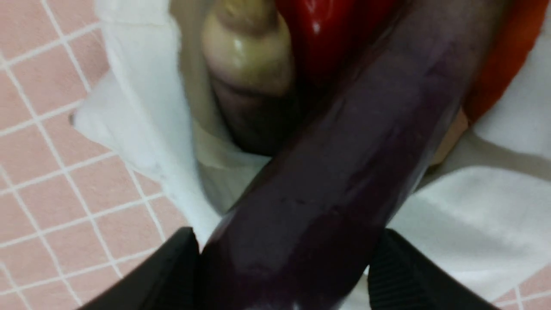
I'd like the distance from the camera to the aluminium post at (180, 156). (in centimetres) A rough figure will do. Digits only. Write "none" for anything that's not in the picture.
none
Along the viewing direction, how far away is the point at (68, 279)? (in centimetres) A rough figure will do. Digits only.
32
